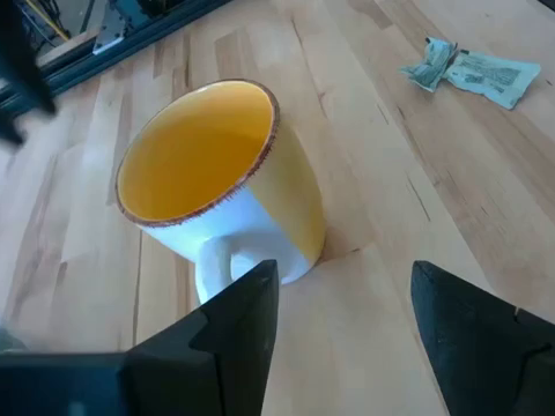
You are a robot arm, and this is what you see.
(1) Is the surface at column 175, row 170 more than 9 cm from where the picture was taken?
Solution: Yes
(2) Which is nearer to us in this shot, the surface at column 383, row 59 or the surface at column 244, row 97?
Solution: surface at column 244, row 97
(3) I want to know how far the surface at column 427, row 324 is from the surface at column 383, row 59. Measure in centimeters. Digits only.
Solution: 27.4
